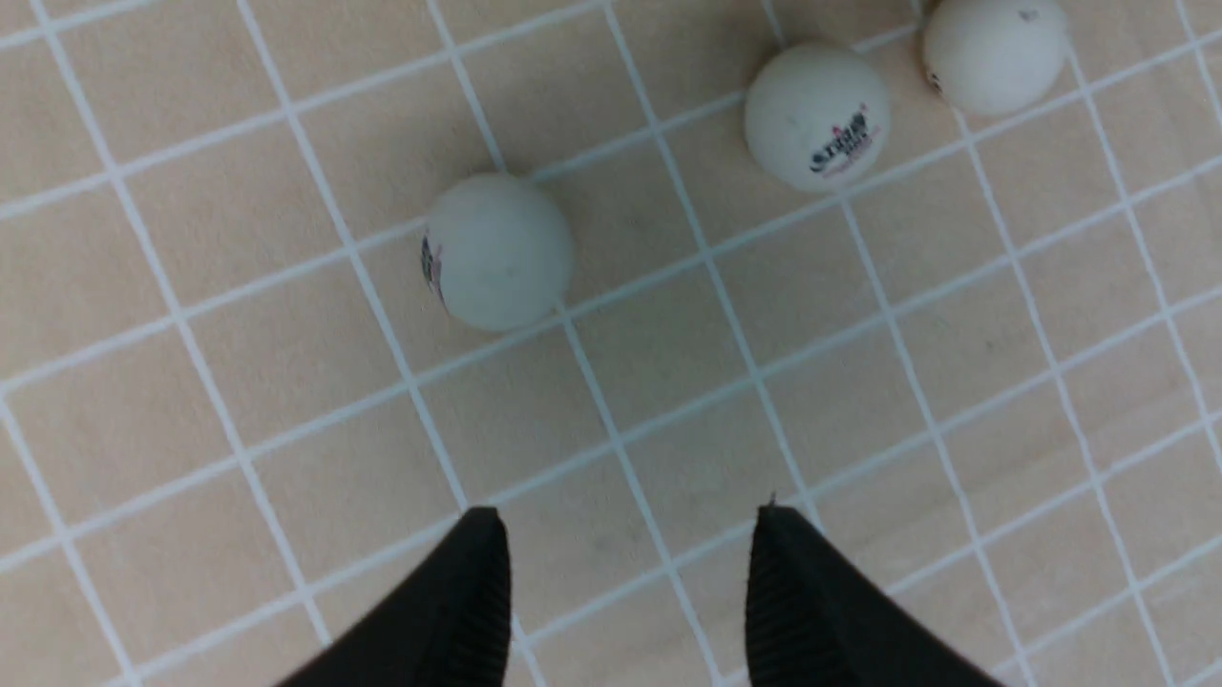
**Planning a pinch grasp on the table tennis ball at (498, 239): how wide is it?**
3.7 cm

